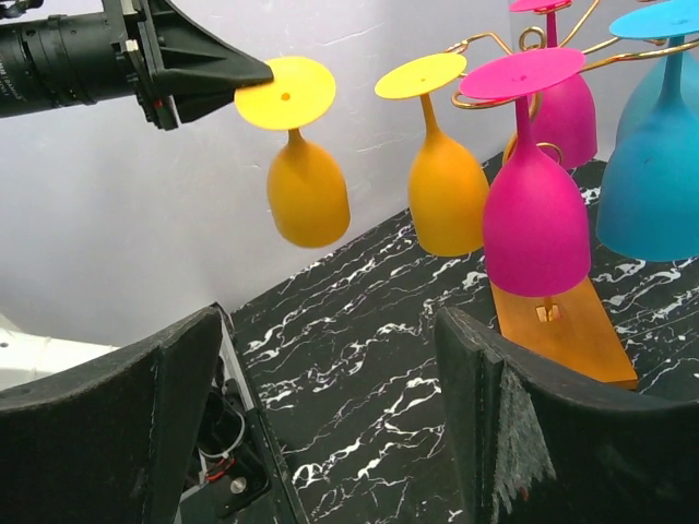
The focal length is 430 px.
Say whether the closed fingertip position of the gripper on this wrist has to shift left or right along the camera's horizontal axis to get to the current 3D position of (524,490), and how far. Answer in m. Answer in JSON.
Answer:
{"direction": "right", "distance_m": 0.039}

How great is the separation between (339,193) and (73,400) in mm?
340

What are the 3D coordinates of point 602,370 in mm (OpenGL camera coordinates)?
(263, -109, -443)

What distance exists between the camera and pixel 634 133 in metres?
0.307

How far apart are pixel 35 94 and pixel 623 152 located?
418mm

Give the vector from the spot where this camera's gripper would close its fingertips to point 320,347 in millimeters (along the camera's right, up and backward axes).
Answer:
(-36, -104, -490)

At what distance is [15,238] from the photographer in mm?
627

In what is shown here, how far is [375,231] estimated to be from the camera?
824 millimetres

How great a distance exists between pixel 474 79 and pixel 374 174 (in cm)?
54.1

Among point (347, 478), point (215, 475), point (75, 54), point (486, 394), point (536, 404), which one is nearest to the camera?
point (536, 404)

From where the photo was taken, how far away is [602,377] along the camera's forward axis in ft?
1.439

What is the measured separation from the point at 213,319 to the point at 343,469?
0.403 meters

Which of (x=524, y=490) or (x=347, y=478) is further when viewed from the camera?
(x=347, y=478)

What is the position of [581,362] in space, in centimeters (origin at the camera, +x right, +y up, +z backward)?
(24.8, -10.4, -45.7)

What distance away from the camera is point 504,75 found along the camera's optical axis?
280 millimetres

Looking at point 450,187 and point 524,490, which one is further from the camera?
point 450,187

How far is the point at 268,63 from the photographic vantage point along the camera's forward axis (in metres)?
0.327

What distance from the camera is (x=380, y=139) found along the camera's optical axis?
798 mm

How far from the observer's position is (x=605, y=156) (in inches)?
30.00

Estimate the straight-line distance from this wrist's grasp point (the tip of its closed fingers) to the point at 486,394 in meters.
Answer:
0.068

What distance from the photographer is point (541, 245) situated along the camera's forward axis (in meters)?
0.310

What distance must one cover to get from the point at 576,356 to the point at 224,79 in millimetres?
439

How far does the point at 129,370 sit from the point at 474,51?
0.875 meters

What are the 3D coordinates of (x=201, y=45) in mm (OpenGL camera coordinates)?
(-110, 163, -314)

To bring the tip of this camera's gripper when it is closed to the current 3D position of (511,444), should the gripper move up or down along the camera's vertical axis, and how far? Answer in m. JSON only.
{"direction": "down", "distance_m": 0.017}

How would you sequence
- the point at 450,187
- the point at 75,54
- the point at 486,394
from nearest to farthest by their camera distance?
the point at 486,394 < the point at 75,54 < the point at 450,187

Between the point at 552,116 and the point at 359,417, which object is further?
the point at 359,417
